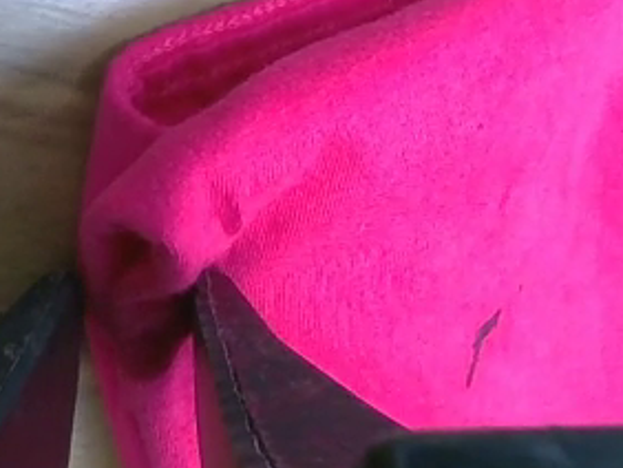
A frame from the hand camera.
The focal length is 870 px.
is point (321, 122) further away than 0.08 m from cam
Return a boolean.
Answer:
true
I want to know how far point (621, 142) is from the camera. A rough figure will do.
Answer:
0.21 m
Could you tell me how far apart point (18, 391) and point (184, 341) really are? A rough figure will do.
Answer:
0.06 m
Is it point (18, 391) or point (184, 341) that's closer to the camera?
Answer:
point (18, 391)
